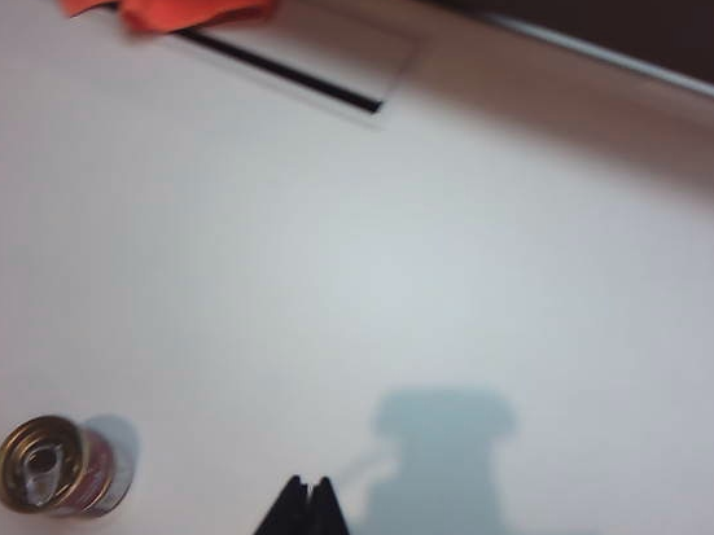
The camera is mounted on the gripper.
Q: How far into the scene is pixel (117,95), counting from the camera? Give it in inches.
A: 21.2 inches
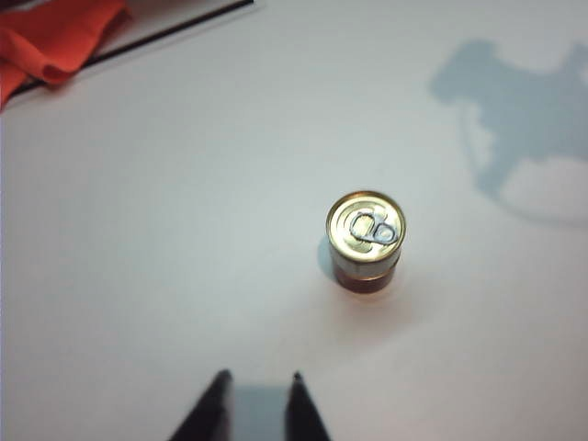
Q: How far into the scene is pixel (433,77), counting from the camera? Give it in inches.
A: 17.0 inches
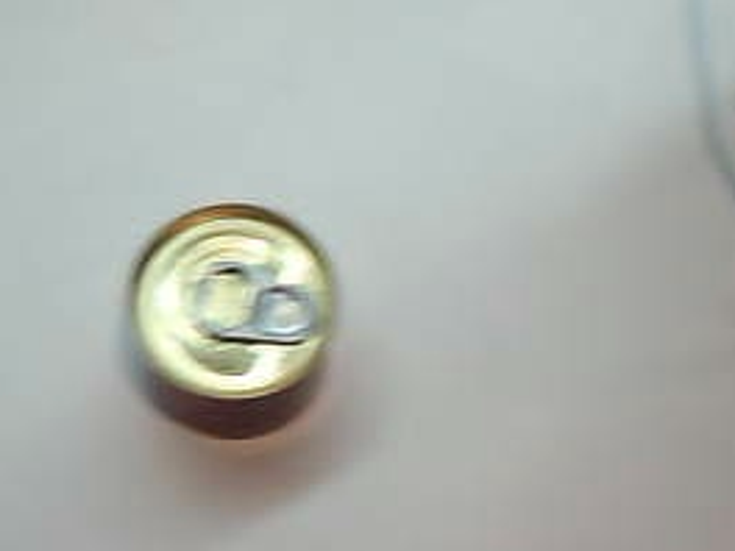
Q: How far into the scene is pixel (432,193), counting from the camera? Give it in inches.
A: 15.2 inches
